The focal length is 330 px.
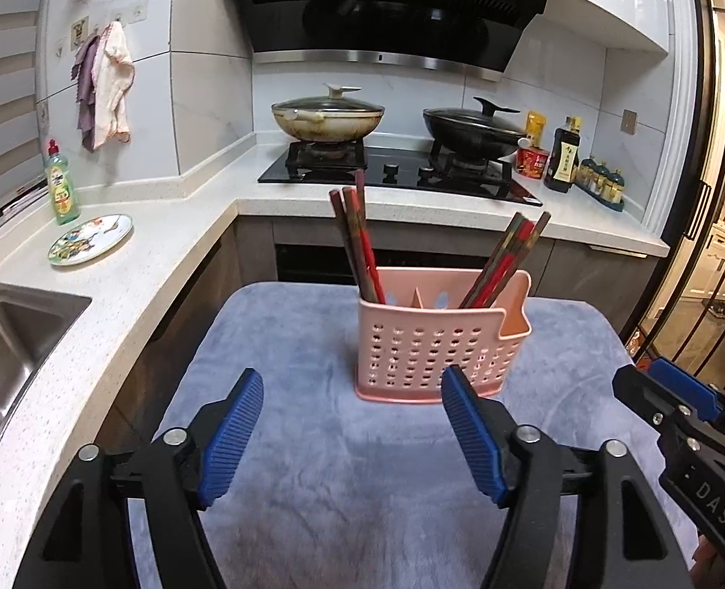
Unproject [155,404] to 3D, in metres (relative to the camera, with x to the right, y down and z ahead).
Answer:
(-0.309, 0.168, 0.398)

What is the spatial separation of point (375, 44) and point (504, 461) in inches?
45.37

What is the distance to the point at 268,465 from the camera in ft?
0.949

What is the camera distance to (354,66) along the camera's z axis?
37.41 inches

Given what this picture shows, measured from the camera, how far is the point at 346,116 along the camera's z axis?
71.7 centimetres

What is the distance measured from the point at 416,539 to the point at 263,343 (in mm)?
311

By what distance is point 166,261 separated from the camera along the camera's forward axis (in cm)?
44.8

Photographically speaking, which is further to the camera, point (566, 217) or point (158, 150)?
point (566, 217)

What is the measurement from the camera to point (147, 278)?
16.08 inches

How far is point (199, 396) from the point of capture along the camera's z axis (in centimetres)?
34.5

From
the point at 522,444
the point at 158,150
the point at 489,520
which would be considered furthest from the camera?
the point at 158,150

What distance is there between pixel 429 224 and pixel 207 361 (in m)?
0.536

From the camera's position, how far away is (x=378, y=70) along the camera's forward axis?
3.155 ft

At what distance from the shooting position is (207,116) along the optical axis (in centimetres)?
70.1

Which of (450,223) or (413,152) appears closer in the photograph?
(450,223)

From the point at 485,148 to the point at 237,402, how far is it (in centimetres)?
89.2

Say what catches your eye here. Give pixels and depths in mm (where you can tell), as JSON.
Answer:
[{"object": "grey-blue cloth", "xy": [323, 512], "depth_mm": 254}, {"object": "dish soap bottle", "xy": [62, 184]}, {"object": "patterned plate", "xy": [90, 240], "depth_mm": 473}, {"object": "pink perforated utensil holder", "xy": [429, 348], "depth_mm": 308}]

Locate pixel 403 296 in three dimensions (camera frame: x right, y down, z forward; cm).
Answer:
(4.3, 0.2, 34.3)
